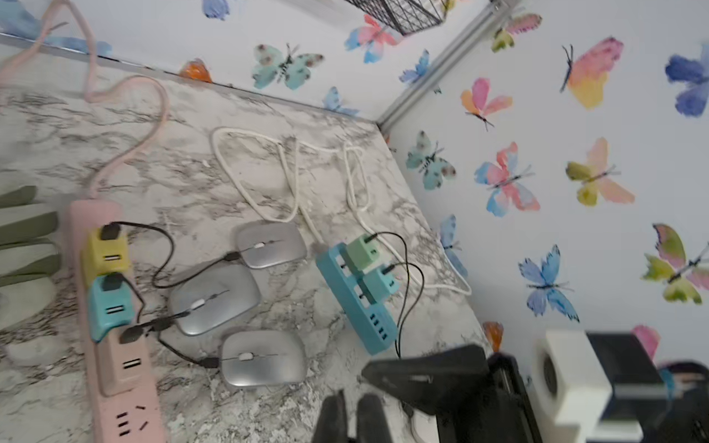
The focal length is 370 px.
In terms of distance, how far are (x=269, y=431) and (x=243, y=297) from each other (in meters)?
0.14

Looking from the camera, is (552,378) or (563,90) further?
(563,90)

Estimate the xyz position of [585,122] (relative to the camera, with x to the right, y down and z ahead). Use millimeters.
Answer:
(450, -183, 739)

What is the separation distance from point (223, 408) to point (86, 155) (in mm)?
302

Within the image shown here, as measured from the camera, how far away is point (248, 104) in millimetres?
650

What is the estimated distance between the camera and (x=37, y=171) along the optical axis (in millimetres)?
369

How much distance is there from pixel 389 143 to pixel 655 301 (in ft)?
2.12

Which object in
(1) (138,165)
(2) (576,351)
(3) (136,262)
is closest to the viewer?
(2) (576,351)

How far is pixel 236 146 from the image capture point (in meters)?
0.58

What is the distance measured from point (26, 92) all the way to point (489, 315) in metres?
0.90

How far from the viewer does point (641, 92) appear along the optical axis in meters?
0.68

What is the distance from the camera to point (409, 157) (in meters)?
0.99

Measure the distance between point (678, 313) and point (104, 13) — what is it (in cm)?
98.9

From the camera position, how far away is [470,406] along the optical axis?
0.24 meters

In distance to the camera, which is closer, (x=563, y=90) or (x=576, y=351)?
(x=576, y=351)

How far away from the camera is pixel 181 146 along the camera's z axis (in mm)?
507

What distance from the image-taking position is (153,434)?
1.040ft

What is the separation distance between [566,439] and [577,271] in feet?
2.26

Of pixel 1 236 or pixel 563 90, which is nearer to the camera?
pixel 1 236

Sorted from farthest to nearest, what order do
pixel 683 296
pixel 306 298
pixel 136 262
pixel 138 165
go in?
pixel 683 296, pixel 306 298, pixel 138 165, pixel 136 262

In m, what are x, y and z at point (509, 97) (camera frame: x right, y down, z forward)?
(0.339, -0.258, 0.823)

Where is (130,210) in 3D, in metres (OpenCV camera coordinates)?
(-0.257, -0.013, 0.418)

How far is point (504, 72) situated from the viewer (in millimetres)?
826
